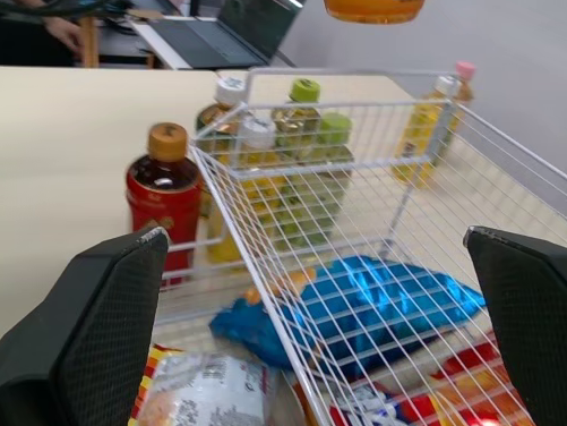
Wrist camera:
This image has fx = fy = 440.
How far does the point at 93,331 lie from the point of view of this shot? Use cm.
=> 6.5 centimetres
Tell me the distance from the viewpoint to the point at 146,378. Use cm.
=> 31.6 centimetres
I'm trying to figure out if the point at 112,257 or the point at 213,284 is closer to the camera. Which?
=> the point at 112,257
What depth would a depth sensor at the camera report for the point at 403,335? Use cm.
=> 31.0 centimetres
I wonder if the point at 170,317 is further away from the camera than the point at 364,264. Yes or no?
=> yes
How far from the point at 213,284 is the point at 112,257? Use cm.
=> 34.9 centimetres
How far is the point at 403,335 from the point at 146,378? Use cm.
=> 18.4 centimetres
